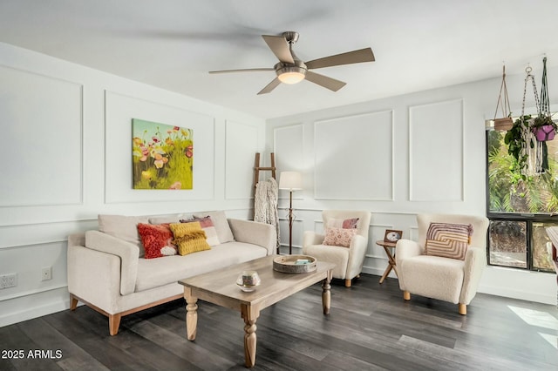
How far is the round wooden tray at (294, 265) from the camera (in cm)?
267.2
